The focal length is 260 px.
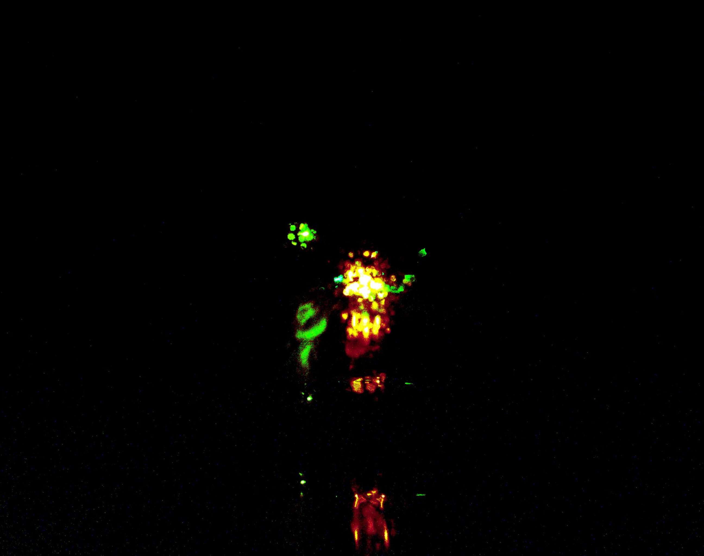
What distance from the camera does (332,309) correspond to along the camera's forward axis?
12.8m

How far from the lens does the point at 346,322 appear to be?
29.1ft

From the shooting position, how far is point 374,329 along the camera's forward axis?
25.6 feet

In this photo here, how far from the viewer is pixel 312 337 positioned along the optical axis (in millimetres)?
6721

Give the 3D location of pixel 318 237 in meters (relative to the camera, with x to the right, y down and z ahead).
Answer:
(-4.34, -4.29, 29.40)

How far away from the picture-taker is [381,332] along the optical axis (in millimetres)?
7011

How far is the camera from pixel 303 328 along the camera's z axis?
782 cm

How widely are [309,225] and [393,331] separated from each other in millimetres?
20039

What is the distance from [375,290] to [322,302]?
345cm

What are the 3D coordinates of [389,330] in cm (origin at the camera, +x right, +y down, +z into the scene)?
(94, 152, 754)

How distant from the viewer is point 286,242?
963 inches

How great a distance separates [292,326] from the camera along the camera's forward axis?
27.8 feet

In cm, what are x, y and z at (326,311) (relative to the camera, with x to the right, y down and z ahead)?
(-139, 154, 1182)

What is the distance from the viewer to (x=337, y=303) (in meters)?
15.3
